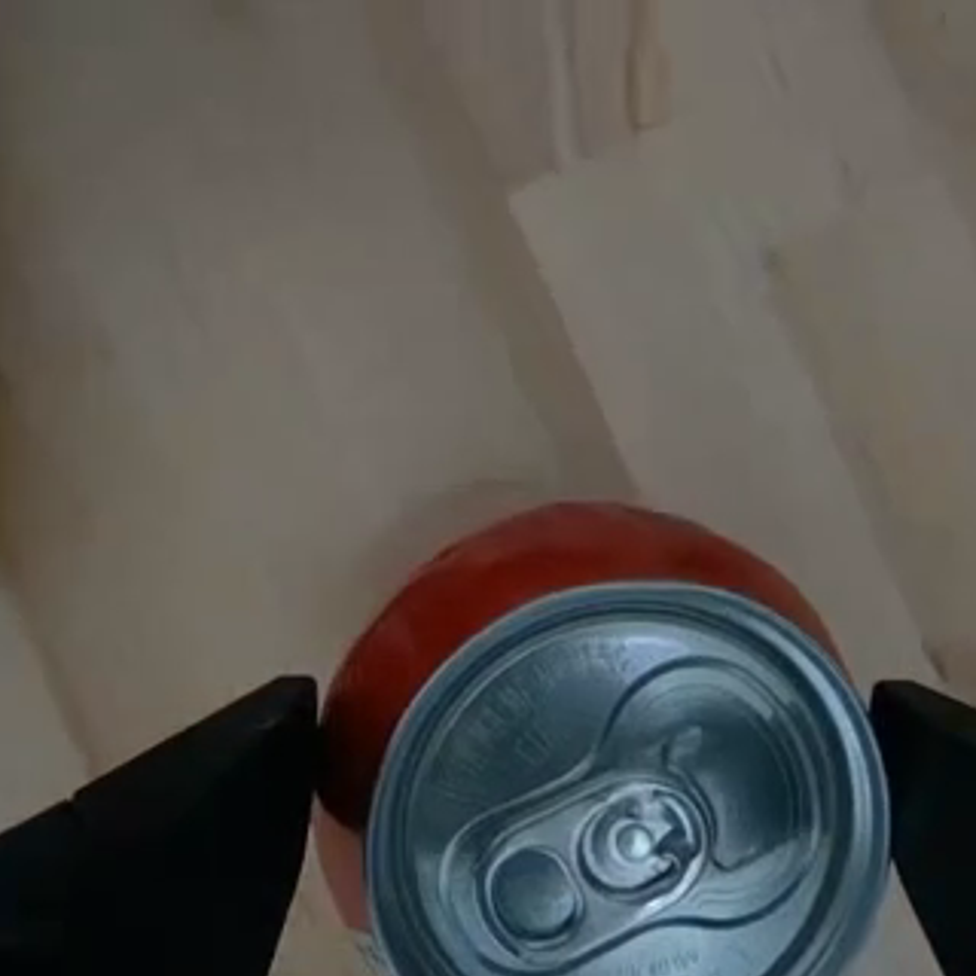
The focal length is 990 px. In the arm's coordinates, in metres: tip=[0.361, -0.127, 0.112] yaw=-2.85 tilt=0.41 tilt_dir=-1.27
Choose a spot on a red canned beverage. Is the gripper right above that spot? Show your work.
Red canned beverage: at (605, 782)
Where the gripper would land: (604, 731)
Gap right in the image ≈ -0.001 m
Gap up in the image ≈ -0.004 m
Image right, in the arm's axes = (cos(yaw), sin(yaw)) = (cos(-2.85), sin(-2.85)) = (-0.958, -0.287)
Image up, in the arm's axes = (-sin(yaw), cos(yaw)) = (0.287, -0.958)
Move = gap right · image right + gap up · image up = -0.001 · (-0.958, -0.287) + (-0.004) · (0.287, -0.958) = (0.000, 0.004) m
New position = tip + move = (0.361, -0.127) + (0.000, 0.004) = (0.361, -0.123) m
Distance to move = √(0.000² + 0.004²) = 0.004 m
Lined up (within 0.02 m)? 0.004 < 0.02, so yes
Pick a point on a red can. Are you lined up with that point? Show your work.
Red can: at (562, 547)
Where the gripper would land: (604, 731)
Gap right in the image ≈ -0.006 m
Gap up in the image ≈ 0.019 m
Image right, in the arm's axes = (cos(yaw), sin(yaw)) = (cos(-2.85), sin(-2.85)) = (-0.958, -0.287)
Image up, in the arm's axes = (-sin(yaw), cos(yaw)) = (0.287, -0.958)
Move = gap right · image right + gap up · image up = -0.006 · (-0.958, -0.287) + 0.019 · (0.287, -0.958) = (0.011, -0.016) m
New position = tip + move = (0.361, -0.127) + (0.011, -0.016) = (0.372, -0.143) m
Distance to move = √(0.011² + (-0.016)²) = 0.019 m
Lined up (within 0.02 m)? 0.019 < 0.02, so yes
